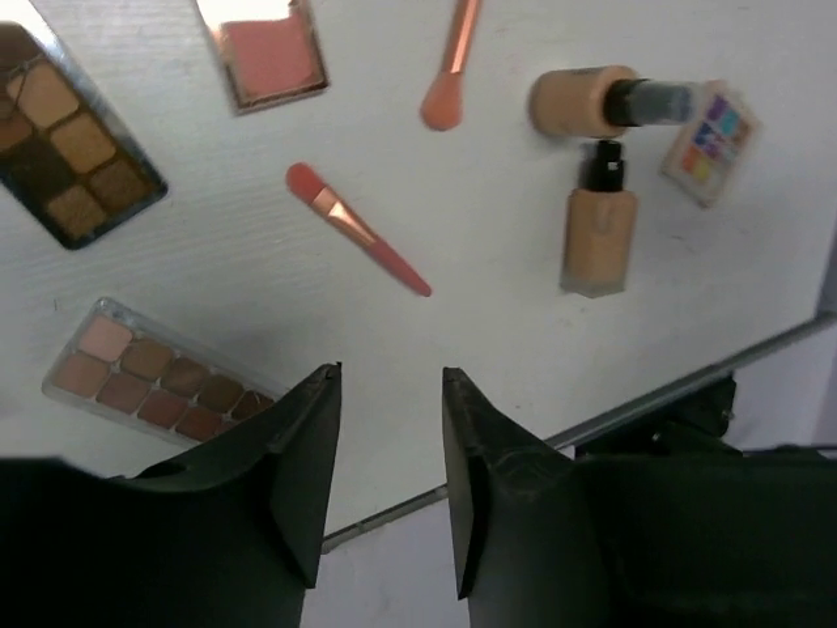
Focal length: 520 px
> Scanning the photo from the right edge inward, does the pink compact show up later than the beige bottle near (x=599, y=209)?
yes
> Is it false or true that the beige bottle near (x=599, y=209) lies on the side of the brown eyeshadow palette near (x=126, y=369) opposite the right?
false
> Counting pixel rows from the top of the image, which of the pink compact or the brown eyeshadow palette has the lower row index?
the pink compact
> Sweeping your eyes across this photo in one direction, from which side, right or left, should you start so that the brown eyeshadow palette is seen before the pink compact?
left
